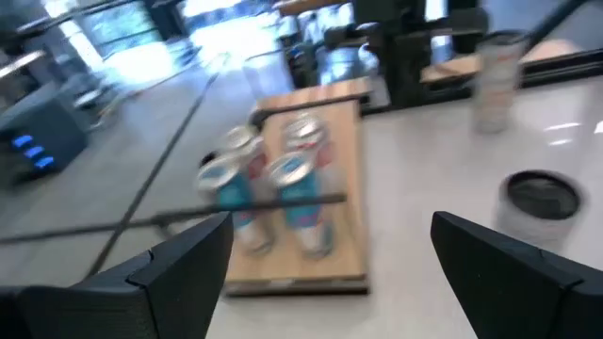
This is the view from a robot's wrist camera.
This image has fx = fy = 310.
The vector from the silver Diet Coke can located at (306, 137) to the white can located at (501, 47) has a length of 329mm.
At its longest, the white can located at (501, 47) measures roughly 161mm.
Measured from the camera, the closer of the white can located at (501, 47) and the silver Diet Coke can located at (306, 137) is the silver Diet Coke can.
